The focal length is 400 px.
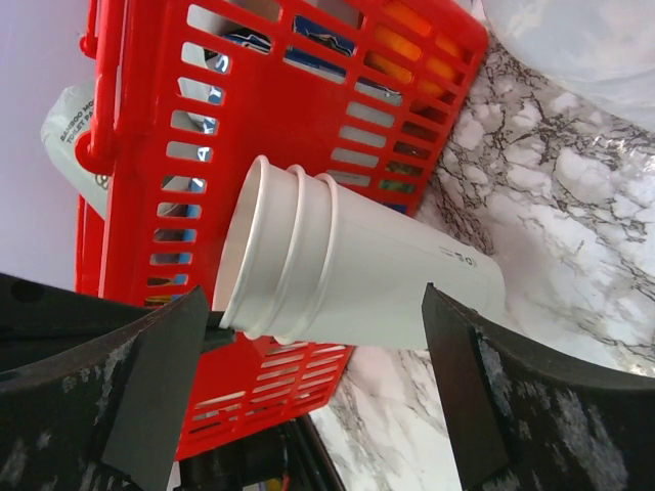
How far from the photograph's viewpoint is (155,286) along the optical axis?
232 mm

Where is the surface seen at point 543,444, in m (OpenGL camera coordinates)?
(0.036, -0.033, -0.067)

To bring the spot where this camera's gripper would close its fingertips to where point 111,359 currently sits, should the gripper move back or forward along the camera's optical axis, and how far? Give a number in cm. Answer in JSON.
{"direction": "back", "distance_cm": 6.3}

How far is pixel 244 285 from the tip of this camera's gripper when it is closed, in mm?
31

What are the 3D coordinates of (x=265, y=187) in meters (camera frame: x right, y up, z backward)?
(-0.027, 0.025, -0.166)

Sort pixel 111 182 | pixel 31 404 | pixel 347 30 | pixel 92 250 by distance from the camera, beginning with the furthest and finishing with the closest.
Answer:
pixel 92 250, pixel 347 30, pixel 111 182, pixel 31 404

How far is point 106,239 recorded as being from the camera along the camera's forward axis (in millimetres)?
199

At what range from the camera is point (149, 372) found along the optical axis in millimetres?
103

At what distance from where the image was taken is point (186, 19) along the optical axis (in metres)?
0.173

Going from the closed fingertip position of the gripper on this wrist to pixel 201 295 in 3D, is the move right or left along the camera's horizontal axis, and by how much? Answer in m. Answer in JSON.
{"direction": "left", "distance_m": 0.041}

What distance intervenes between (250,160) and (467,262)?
5.17 inches

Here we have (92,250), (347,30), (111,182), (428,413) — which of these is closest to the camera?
(111,182)

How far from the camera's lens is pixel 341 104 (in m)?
0.240

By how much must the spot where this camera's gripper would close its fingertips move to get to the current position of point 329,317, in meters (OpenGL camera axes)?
(0.005, -0.012, -0.033)

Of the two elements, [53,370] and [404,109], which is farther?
[404,109]

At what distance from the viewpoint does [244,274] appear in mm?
160

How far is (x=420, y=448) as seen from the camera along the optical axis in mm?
331

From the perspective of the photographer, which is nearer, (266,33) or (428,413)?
(266,33)

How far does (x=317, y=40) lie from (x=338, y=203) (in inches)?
3.89

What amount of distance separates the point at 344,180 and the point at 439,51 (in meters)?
0.103

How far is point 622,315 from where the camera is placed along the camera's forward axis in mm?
213

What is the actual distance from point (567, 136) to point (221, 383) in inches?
11.73

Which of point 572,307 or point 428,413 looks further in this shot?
point 428,413

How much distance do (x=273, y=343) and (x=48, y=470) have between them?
26.0 centimetres

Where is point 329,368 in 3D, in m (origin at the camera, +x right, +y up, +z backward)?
(-0.001, -0.119, -0.395)

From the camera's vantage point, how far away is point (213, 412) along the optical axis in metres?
0.335
